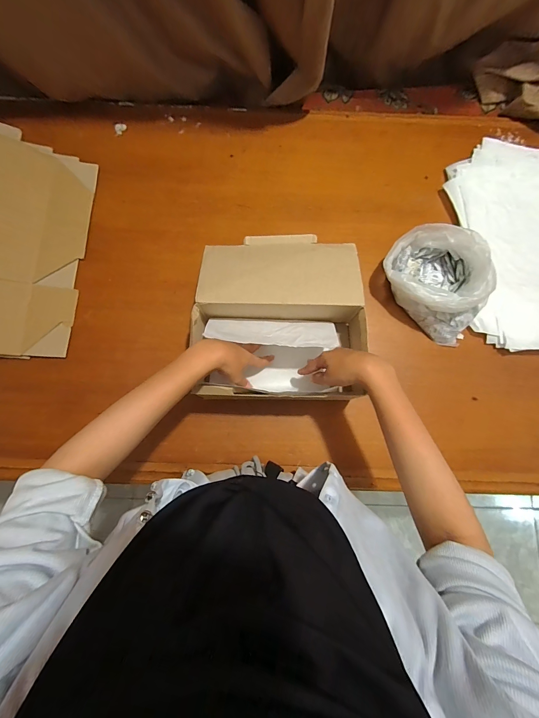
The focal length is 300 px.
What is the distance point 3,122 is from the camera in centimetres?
64.8

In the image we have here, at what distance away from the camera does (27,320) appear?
55.0cm

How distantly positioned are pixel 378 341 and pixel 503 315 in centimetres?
23.5

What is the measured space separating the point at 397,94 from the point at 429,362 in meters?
0.657

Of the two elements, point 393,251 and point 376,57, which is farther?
point 376,57

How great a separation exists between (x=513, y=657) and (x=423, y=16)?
92.8 cm

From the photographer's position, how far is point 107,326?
1.876 feet

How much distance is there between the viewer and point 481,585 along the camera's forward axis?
0.259 m

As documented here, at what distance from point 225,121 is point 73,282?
1.566 feet

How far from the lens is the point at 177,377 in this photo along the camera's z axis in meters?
0.371

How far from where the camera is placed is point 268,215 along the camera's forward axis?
25.25 inches

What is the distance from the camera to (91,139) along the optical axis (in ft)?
2.143

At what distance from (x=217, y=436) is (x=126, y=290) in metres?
0.329

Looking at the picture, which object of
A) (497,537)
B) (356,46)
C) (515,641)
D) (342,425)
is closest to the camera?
(515,641)

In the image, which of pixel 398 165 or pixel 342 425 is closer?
pixel 342 425

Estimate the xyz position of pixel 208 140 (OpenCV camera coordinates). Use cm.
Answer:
(-13.1, -46.9, 65.4)

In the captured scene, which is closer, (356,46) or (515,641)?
(515,641)

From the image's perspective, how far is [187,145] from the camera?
649 mm

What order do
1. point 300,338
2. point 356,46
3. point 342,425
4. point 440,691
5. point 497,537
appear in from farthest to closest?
point 497,537 → point 356,46 → point 342,425 → point 300,338 → point 440,691

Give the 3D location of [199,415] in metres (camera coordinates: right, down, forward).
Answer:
(-0.124, 0.101, 0.541)

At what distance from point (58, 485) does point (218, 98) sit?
0.866 metres

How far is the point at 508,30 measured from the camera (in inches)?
23.76

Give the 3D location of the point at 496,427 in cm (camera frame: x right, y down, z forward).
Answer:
(40.4, 12.2, 54.3)
